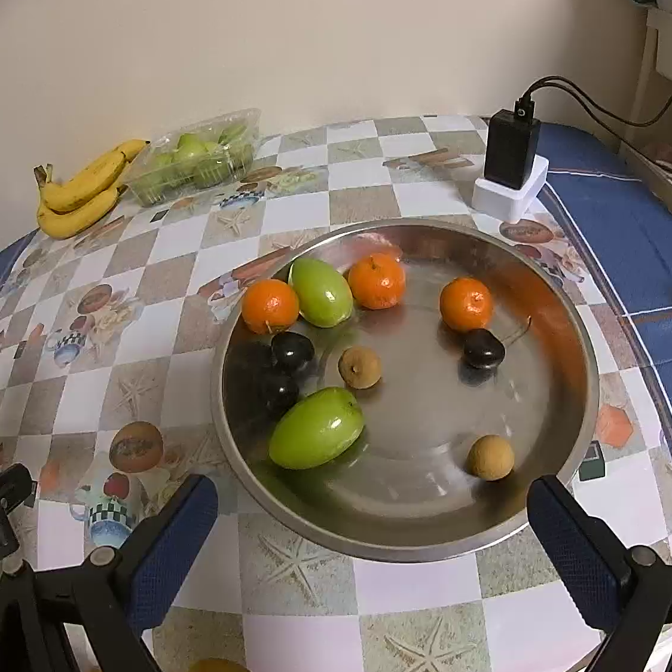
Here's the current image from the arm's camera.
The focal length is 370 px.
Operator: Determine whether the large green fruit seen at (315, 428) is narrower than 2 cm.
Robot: no
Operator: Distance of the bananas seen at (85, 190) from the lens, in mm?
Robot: 364 mm
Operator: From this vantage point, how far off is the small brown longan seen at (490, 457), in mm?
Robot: 186 mm
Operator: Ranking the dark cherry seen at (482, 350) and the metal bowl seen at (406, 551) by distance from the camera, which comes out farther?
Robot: the dark cherry
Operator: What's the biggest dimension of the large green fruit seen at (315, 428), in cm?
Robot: 5.7 cm
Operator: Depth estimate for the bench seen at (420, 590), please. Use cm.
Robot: 17.1 cm
